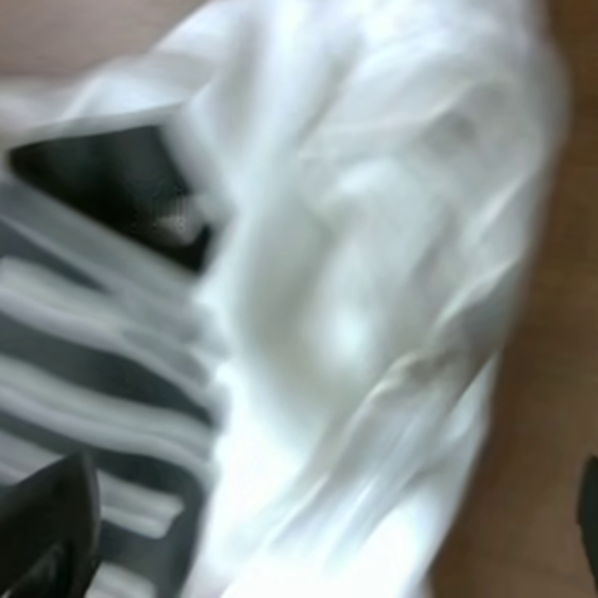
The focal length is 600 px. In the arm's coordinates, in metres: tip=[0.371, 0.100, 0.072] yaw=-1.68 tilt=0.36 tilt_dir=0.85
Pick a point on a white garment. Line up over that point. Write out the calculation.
White garment: at (359, 83)
Where the gripper would land: (421, 356)
Error right in the image ≈ -0.020 m
Error up in the image ≈ 0.066 m
Image right, in the arm's axes = (cos(yaw), sin(yaw)) = (cos(-1.68), sin(-1.68)) = (-0.109, -0.994)
Image up, in the arm's axes = (-sin(yaw), cos(yaw)) = (0.994, -0.109)
Move = error right * image right + error up * image up = -0.020 * (-0.109, -0.994) + 0.066 * (0.994, -0.109) = (0.068, 0.013) m
Target = tip + move = (0.371, 0.100) + (0.068, 0.013) = (0.439, 0.113) m
Length of the move = sqrt(0.068^2 + 0.013^2) = 0.069 m
Lined up before moving (within 0.02 m)? 0.069 >= 0.02, so no
